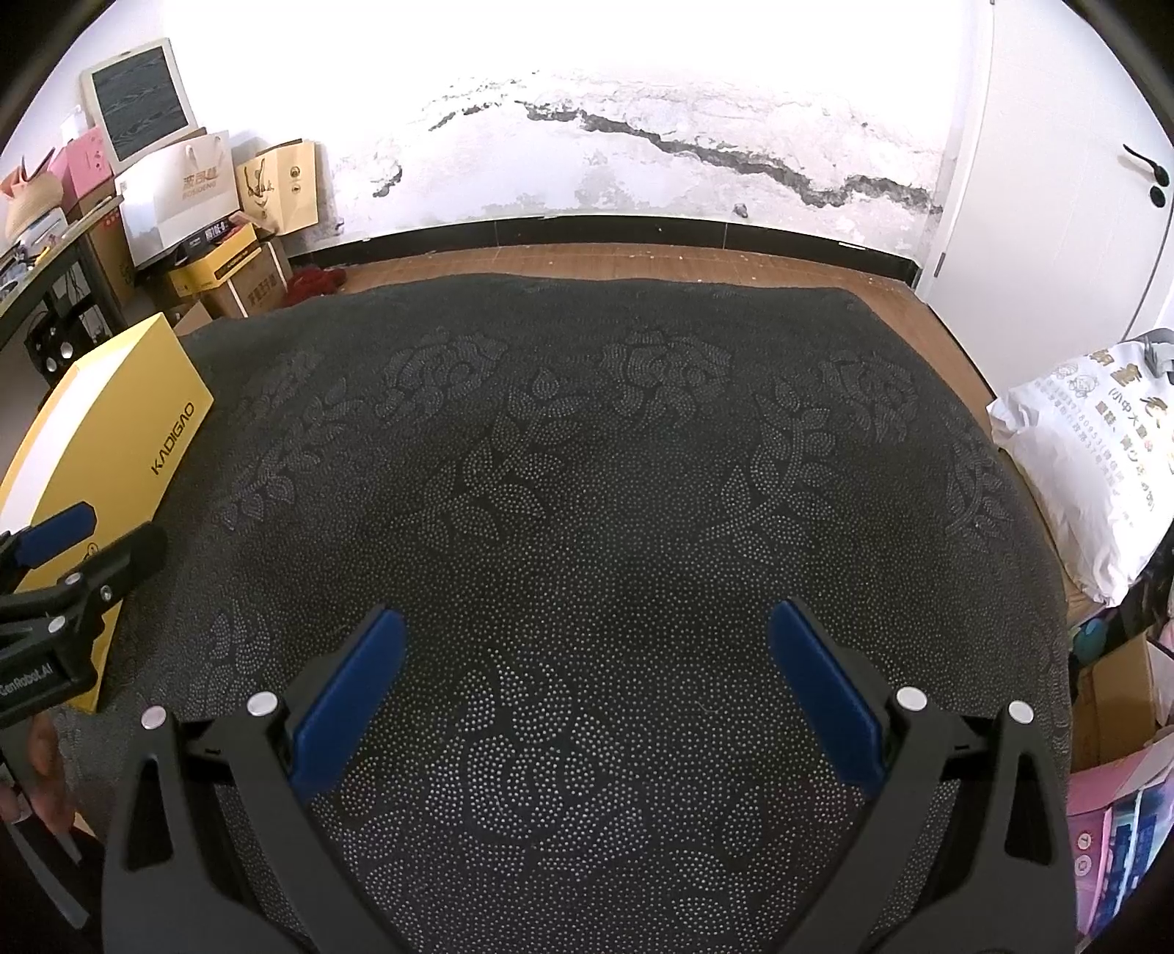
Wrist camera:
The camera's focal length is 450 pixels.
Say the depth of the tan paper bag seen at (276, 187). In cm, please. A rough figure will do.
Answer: 99cm
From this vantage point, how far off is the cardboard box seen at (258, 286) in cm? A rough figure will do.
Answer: 110cm
